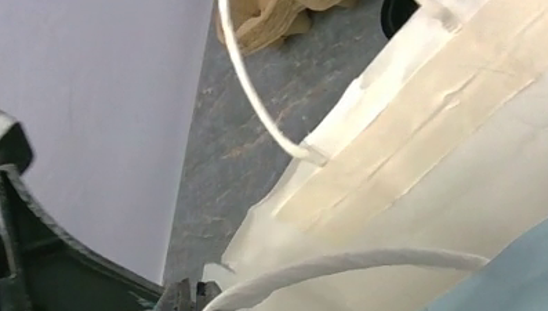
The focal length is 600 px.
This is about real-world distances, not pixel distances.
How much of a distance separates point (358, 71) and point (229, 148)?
0.20m

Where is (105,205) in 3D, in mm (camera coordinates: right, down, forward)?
(-238, 70, 819)

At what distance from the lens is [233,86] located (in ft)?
2.57

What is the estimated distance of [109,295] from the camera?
229mm

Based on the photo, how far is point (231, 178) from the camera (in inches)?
28.67

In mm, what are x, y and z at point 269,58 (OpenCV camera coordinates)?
(-8, -114, 743)

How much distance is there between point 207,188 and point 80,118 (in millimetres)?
209

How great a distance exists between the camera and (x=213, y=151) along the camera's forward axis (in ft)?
2.55

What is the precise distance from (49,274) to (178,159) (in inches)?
24.41

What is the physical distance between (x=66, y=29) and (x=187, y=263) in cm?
35.7

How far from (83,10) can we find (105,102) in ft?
0.42

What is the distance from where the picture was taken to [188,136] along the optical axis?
82.7 cm

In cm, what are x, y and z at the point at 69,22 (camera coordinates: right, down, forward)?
(-27.9, -18.0, 80.8)

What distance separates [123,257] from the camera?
82.8 cm

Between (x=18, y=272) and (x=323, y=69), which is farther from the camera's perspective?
(x=323, y=69)

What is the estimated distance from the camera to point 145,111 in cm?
87.5

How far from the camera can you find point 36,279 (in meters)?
0.23

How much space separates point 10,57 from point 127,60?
0.17 m

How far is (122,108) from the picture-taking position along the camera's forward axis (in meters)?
0.85
